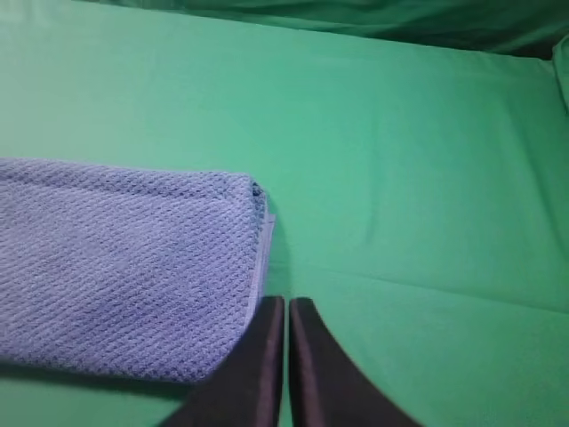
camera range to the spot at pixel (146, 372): 39 centimetres
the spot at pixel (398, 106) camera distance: 56 centimetres
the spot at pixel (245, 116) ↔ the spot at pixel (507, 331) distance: 37 centimetres
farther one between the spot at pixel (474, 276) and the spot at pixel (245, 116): the spot at pixel (245, 116)
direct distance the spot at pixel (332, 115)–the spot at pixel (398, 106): 8 centimetres
